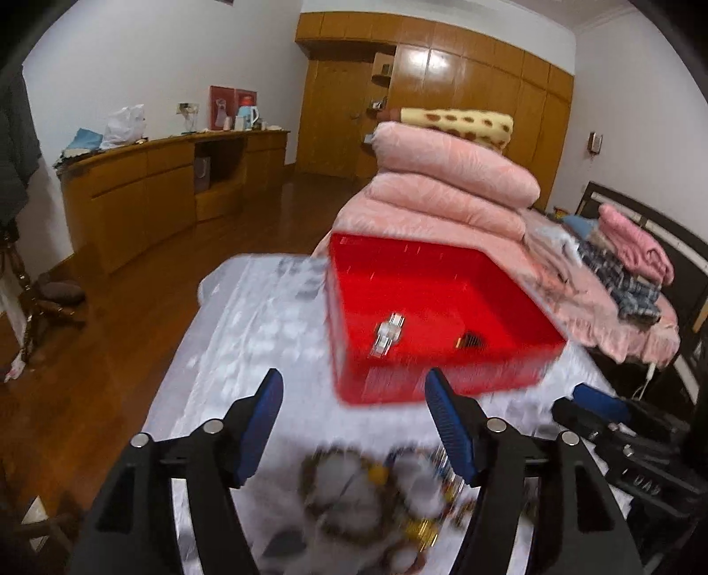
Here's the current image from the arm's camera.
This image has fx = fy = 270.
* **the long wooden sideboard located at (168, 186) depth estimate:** 118 centimetres
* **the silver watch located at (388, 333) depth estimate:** 29 centimetres
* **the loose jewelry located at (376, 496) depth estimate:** 15 centimetres
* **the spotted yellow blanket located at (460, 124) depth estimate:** 77 centimetres
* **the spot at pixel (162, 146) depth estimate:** 102 centimetres
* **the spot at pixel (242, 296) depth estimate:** 32 centimetres
